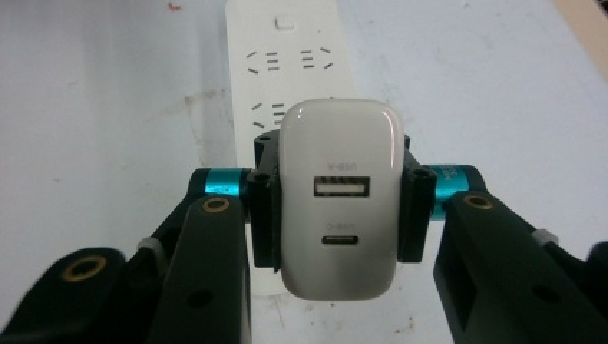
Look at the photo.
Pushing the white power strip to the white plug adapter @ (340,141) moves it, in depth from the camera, closer
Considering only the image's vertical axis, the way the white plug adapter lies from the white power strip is down.
